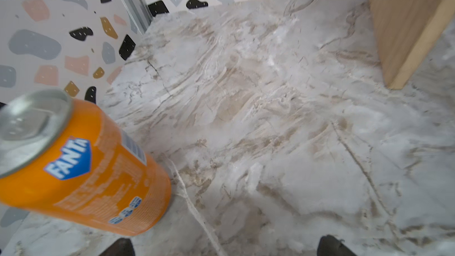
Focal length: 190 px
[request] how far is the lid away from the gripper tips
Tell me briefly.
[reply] About 4.7 in from the lid.
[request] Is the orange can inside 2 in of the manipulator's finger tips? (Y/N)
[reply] N.
